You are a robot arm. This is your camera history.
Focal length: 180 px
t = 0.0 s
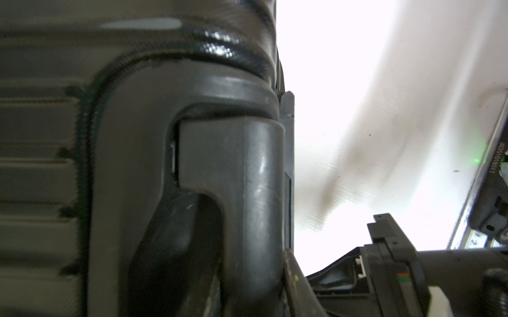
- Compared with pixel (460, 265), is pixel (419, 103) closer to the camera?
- No
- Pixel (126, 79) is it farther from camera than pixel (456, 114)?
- No
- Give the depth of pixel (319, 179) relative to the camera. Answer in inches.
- 10.5 inches
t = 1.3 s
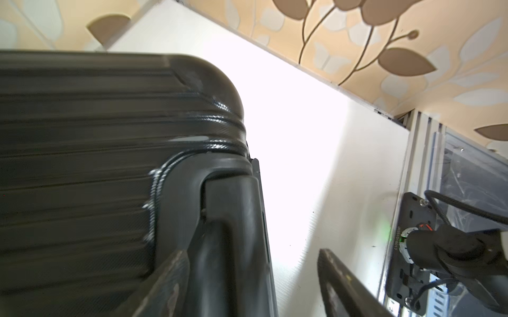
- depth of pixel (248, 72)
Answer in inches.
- 17.0 inches
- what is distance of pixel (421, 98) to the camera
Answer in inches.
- 17.3 inches
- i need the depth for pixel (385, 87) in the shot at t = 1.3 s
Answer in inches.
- 18.1 inches
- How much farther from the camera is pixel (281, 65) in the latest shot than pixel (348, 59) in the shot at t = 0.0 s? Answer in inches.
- 7.0 inches
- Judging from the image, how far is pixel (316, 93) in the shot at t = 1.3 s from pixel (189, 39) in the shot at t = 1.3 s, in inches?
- 13.4 inches
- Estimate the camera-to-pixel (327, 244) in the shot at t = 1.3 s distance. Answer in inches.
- 13.2 inches
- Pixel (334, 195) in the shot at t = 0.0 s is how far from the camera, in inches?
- 10.5 inches
